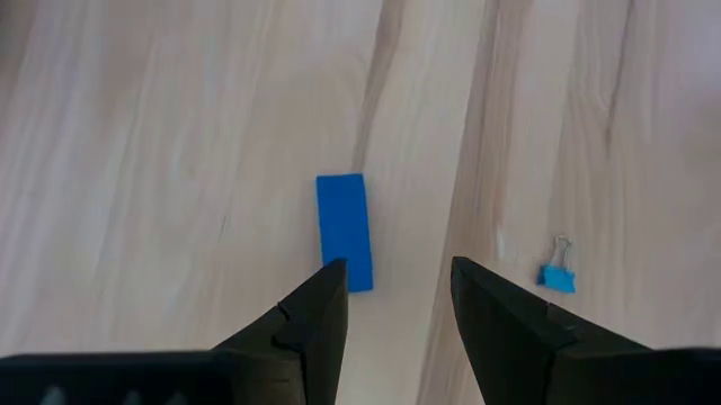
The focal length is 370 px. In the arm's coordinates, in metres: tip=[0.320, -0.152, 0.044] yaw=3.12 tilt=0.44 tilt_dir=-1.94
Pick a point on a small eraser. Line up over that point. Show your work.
Small eraser: pixel (344, 231)
Going straight down, the gripper lands at: (371, 258)
Gap right in the picture ~ -0.011 m
Gap up in the picture ~ 0.011 m
Picture right, in the arm's axes = (cos(yaw), sin(yaw)) = (cos(3.12), sin(3.12)) = (-1.000, 0.022)
Picture up, in the arm's axes = (-sin(yaw), cos(yaw)) = (-0.022, -1.000)
Move = gap right * picture right + gap up * picture up = -0.011 * (-1.000, 0.022) + 0.011 * (-0.022, -1.000) = (0.011, -0.011) m
Goal = tip + move = (0.320, -0.152) + (0.011, -0.011) = (0.331, -0.163) m
Length of the move = sqrt(0.011**2 + (-0.011)**2) = 0.016 m
Already lined up (within 0.02 m)? 0.016 < 0.02, so yes
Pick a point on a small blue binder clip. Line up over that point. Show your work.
Small blue binder clip: pixel (557, 273)
Going straight down, the gripper lands at: (371, 258)
Gap right in the picture ~ 0.085 m
Gap up in the picture ~ -0.008 m
Picture right, in the arm's axes = (cos(yaw), sin(yaw)) = (cos(3.12), sin(3.12)) = (-1.000, 0.022)
Picture up, in the arm's axes = (-sin(yaw), cos(yaw)) = (-0.022, -1.000)
Move = gap right * picture right + gap up * picture up = 0.085 * (-1.000, 0.022) + (-0.008) * (-0.022, -1.000) = (-0.085, 0.010) m
Goal = tip + move = (0.320, -0.152) + (-0.085, 0.010) = (0.235, -0.142) m
Length of the move = sqrt((-0.085)**2 + 0.010**2) = 0.086 m
Already lined up (within 0.02 m)? 0.086 >= 0.02, so no
